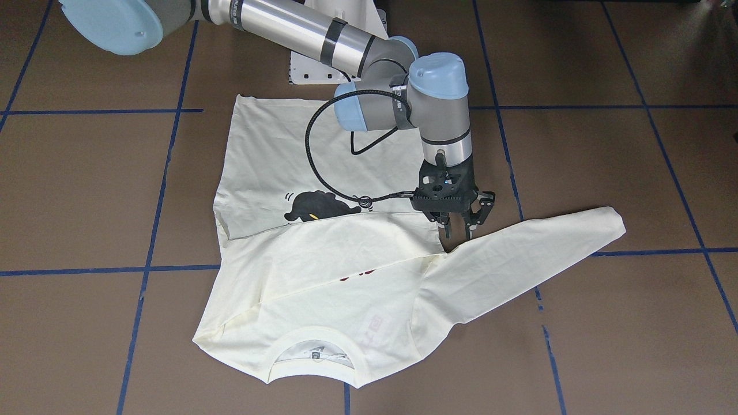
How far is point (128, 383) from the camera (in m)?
0.724
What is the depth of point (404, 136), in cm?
96.5
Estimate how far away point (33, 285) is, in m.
0.785
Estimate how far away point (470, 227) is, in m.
0.714
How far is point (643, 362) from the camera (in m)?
0.778
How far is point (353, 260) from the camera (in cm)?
83.4
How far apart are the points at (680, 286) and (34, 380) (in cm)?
127.9
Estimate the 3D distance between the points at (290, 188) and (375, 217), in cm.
20.2
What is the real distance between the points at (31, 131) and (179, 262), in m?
0.501
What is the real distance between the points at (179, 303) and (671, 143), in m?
1.212
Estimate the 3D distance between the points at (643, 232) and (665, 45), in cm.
62.8
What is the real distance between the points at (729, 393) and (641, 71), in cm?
80.9
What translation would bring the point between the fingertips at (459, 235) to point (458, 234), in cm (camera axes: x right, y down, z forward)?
2.8, 0.7, 13.0
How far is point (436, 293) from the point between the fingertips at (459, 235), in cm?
14.1
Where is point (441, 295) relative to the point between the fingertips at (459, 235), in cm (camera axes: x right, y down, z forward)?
-2.1, 12.6, 6.2
